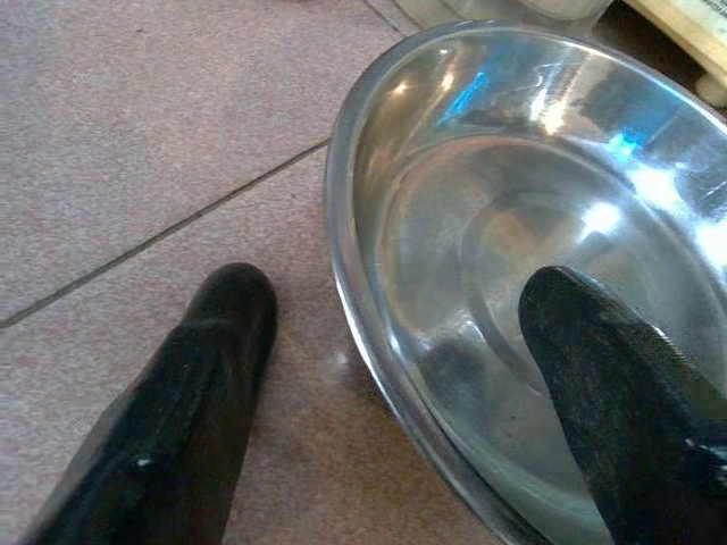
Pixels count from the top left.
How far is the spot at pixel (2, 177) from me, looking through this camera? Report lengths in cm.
roughly 10.7 centimeters
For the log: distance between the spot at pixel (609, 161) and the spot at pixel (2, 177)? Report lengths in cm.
roughly 17.9 centimeters
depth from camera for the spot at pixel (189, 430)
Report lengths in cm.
roughly 5.9 centimeters
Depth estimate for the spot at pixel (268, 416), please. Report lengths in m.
roughly 0.099 meters
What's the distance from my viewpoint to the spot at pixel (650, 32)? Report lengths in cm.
roughly 21.0 centimeters
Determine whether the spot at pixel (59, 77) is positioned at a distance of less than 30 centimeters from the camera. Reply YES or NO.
YES
